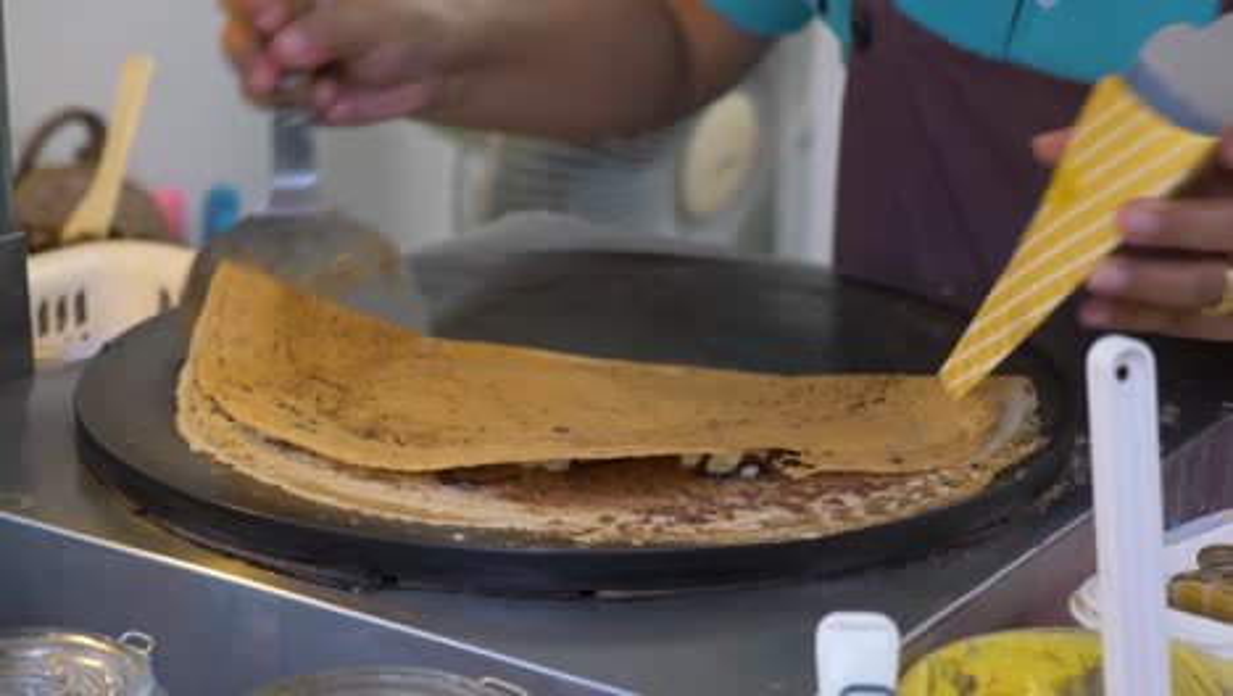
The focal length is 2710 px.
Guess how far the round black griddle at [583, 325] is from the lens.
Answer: 120.8 cm.
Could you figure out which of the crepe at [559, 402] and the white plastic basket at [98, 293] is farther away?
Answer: The white plastic basket.
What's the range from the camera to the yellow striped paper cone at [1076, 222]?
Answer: 101.1 cm.
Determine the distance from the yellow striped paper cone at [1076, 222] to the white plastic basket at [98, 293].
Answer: 56.5 cm.
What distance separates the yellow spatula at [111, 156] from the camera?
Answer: 145.2 cm.
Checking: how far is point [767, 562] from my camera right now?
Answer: 95.5 cm.
